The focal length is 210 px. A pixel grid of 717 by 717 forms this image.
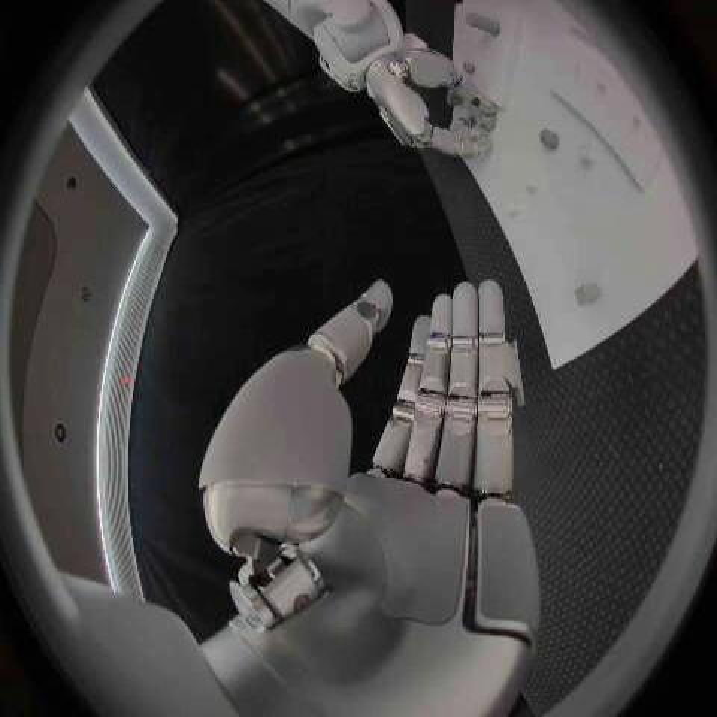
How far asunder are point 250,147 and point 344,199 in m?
0.800

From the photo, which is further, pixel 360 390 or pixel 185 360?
pixel 185 360

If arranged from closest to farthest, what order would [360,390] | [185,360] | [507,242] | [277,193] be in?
1. [507,242]
2. [360,390]
3. [185,360]
4. [277,193]

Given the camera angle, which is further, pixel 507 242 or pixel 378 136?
pixel 378 136

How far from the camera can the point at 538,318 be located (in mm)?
180

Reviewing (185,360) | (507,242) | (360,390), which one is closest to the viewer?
(507,242)

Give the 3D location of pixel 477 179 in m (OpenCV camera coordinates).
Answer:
(0.183, -0.226, 0.245)

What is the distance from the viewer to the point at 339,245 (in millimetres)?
790

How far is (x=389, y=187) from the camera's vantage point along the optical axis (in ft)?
2.800

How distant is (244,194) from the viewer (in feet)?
3.388

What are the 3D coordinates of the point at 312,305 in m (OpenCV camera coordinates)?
(-0.183, -0.153, 0.727)

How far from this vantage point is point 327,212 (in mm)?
860

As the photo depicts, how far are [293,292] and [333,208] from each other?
15.76 inches

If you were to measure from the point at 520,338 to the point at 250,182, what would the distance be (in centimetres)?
159.0

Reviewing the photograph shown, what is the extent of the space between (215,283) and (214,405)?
1.697ft

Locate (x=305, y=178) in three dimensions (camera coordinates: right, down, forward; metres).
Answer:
(-0.328, -0.826, 0.972)

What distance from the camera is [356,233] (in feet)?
2.615

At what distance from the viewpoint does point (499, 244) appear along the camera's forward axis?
237 mm

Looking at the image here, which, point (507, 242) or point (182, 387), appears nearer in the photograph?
point (507, 242)

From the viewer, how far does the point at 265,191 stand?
3.278 feet

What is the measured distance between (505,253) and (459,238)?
0.164m

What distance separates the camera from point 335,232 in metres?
0.816

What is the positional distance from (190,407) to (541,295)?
110.7 centimetres
